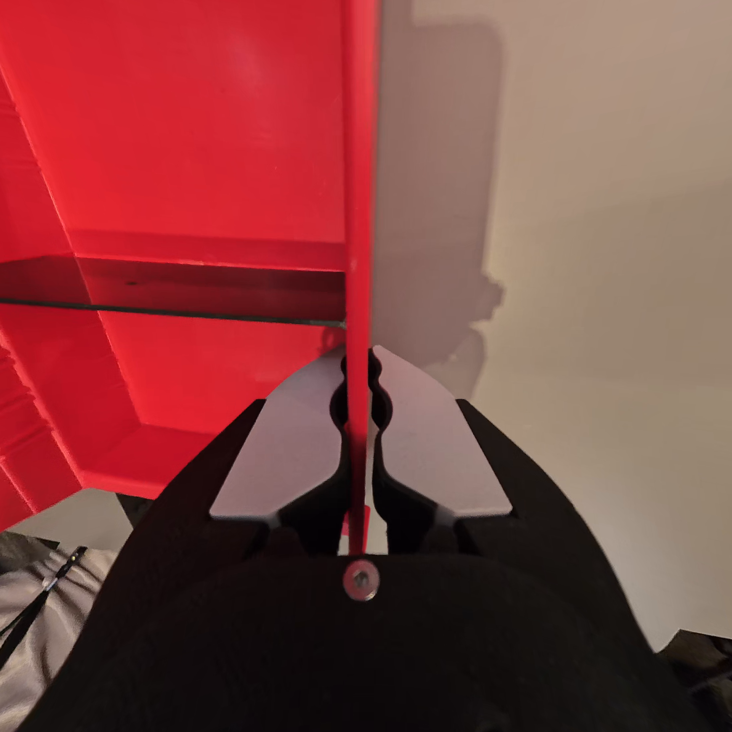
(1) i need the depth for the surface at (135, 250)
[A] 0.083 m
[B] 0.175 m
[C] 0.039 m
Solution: B
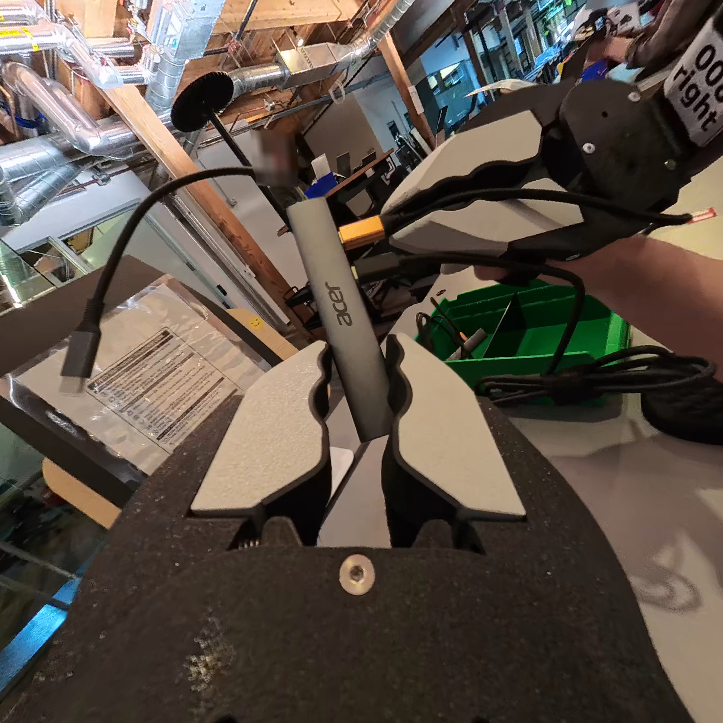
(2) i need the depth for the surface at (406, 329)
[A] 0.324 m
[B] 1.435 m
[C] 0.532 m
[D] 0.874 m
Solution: D
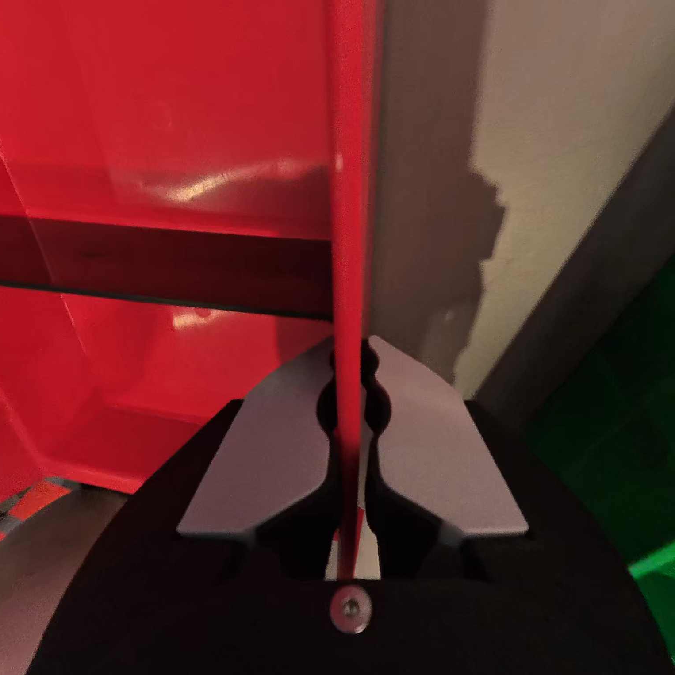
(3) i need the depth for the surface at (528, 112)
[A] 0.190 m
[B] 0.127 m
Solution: B
